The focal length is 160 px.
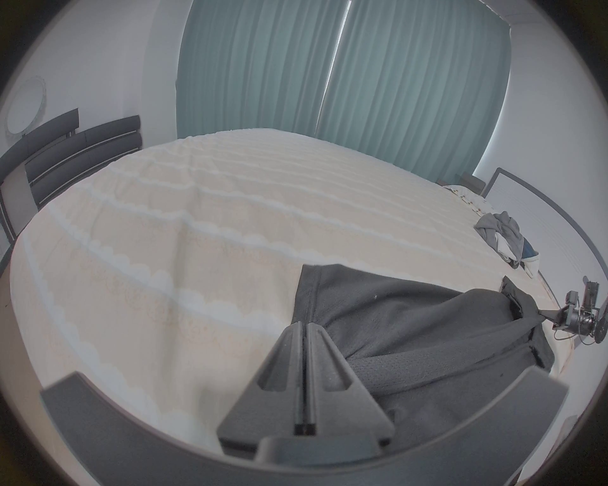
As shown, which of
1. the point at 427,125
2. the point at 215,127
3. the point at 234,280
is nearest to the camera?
the point at 234,280

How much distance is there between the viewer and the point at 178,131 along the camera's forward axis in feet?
4.702

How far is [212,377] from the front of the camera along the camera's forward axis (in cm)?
7.1

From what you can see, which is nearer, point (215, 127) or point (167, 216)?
point (167, 216)

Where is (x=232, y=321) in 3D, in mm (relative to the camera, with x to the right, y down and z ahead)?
(-48, 53, 100)

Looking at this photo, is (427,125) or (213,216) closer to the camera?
(213,216)

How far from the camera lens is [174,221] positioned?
0.151 meters

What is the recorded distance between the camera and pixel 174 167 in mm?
258

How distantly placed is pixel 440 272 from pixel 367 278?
14.6 centimetres

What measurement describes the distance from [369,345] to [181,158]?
47.0 cm

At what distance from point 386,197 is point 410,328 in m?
0.336

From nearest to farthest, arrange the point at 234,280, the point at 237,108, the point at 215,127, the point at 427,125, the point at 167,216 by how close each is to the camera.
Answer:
the point at 234,280 → the point at 167,216 → the point at 427,125 → the point at 237,108 → the point at 215,127

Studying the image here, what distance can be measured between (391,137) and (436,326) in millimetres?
1661

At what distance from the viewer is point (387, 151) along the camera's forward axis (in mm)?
1301

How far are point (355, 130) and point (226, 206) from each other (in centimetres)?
153.7

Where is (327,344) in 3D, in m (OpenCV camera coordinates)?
(0.012, 0.048, 0.070)

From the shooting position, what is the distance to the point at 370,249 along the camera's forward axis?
0.195 metres

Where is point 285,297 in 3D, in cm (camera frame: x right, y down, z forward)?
(-1.3, 4.2, 12.4)

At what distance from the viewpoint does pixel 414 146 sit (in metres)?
1.216

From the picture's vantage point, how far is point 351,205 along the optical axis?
277 mm

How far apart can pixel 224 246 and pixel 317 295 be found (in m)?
0.096

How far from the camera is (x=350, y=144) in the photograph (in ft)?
4.386

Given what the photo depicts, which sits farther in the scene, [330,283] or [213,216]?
[213,216]
